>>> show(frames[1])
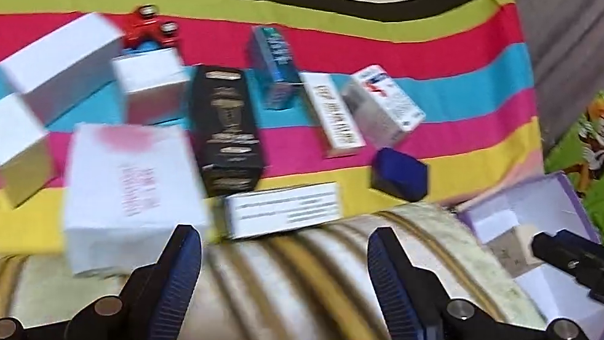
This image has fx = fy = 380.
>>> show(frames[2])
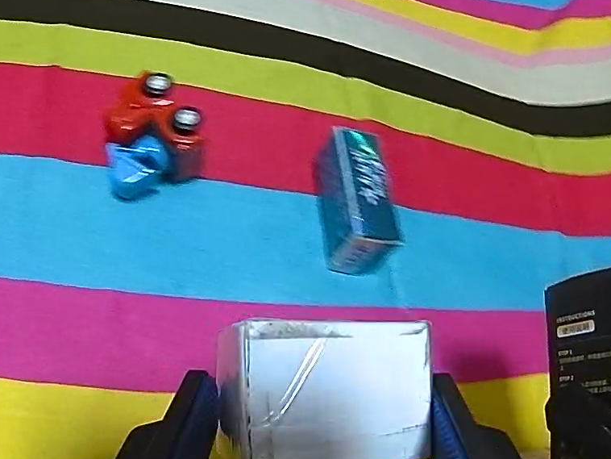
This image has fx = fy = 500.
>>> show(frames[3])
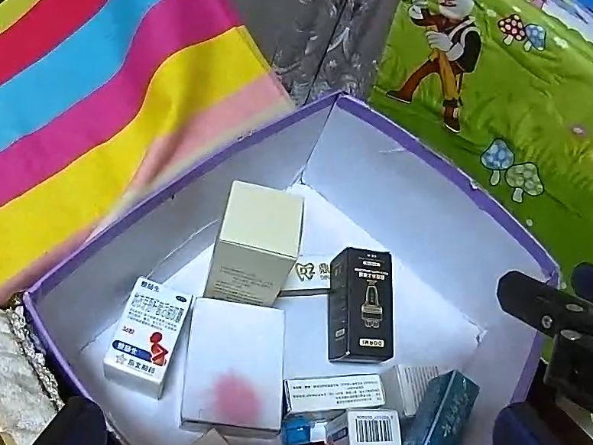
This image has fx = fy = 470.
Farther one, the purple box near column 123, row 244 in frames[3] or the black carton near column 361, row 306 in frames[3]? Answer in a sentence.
When the purple box near column 123, row 244 in frames[3] and the black carton near column 361, row 306 in frames[3] are compared by camera distance, the farther is the black carton.
